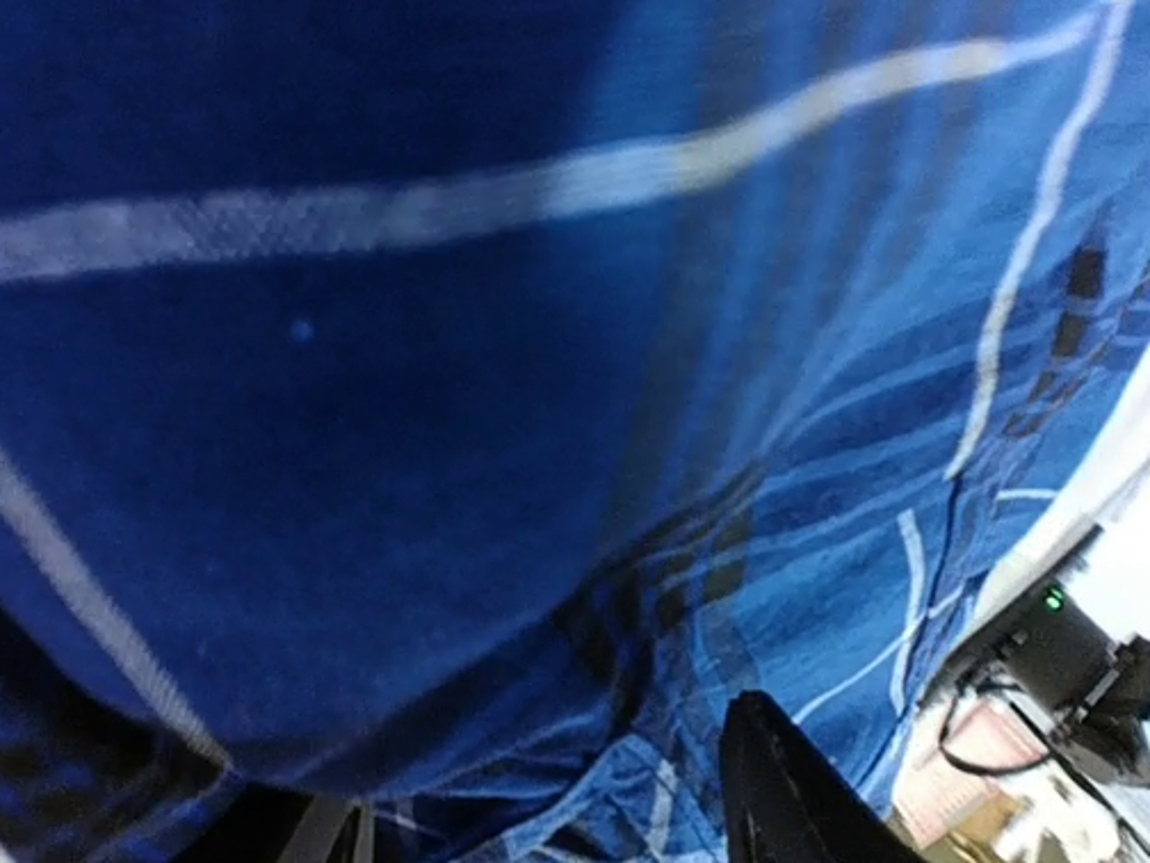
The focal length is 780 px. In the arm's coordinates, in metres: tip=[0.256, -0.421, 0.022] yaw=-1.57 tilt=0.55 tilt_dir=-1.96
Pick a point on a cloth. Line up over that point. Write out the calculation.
Cloth: at (473, 286)
Where the gripper would land: (549, 733)
Error right in the picture ≈ -0.005 m
Error up in the picture ≈ 0.069 m
Picture right, in the arm's axes = (cos(yaw), sin(yaw)) = (cos(-1.57), sin(-1.57)) = (0.001, -1.000)
Picture up, in the arm's axes = (-sin(yaw), cos(yaw)) = (1.000, 0.001)
Move = error right × picture right + error up × picture up = -0.005 × (0.001, -1.000) + 0.069 × (1.000, 0.001) = (0.069, 0.005) m
Goal = tip + move = (0.256, -0.421) + (0.069, 0.005) = (0.325, -0.416) m
Distance to move = √(0.069² + 0.005²) = 0.069 m
Lined up to begin with (within 0.02 m)? 0.069 ≥ 0.02, so no
